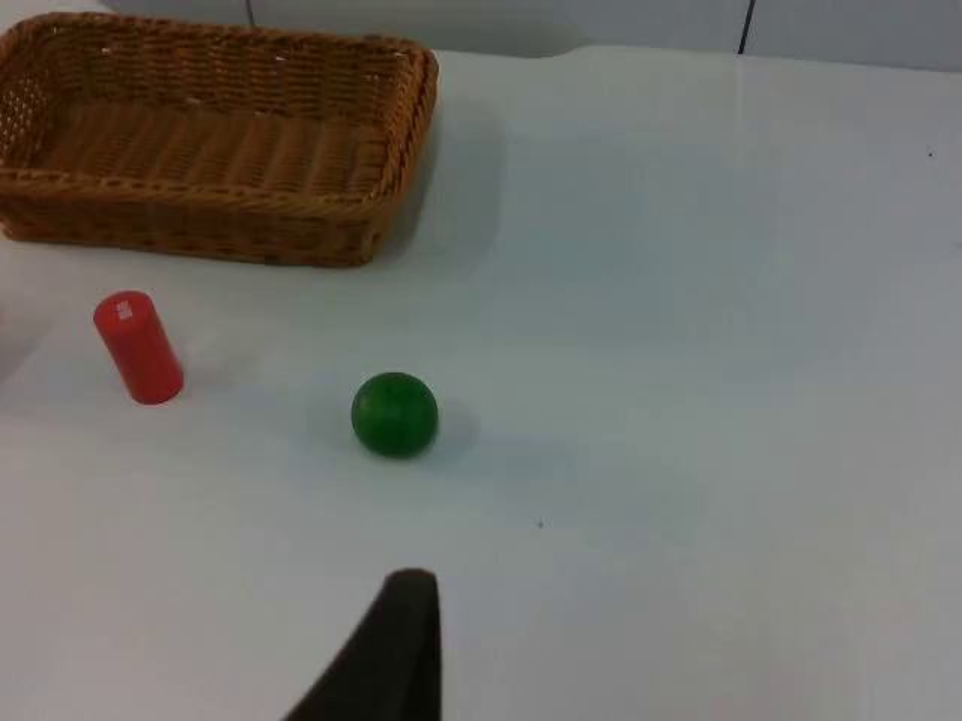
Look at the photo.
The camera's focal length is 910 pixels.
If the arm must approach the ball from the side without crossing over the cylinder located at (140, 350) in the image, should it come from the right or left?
Right
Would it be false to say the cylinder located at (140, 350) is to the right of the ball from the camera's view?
Yes
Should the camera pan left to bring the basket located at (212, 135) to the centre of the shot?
Yes
